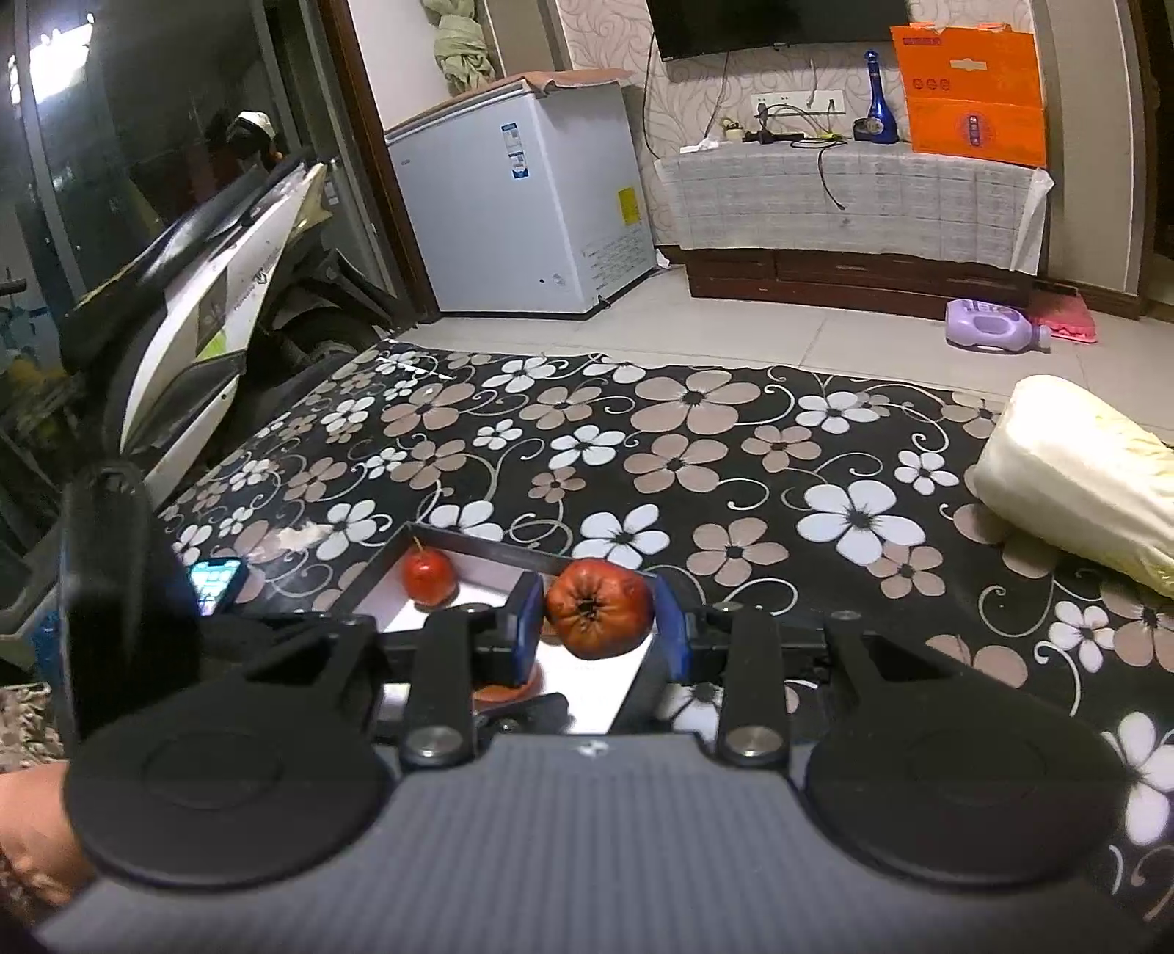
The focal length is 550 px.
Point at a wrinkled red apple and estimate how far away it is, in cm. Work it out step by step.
Location: (599, 607)
Endpoints: (579, 658), (616, 565)
Size in pixels = sqrt((616 - 579)**2 + (658 - 565)**2) = 100 px
Physical size ~ 2.6 cm
Depth = focal length * physical size / size in pixels = 550 * 2.6 / 100 = 14.3 cm
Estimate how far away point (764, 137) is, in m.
1.603
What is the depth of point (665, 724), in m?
0.218
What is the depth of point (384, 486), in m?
0.436
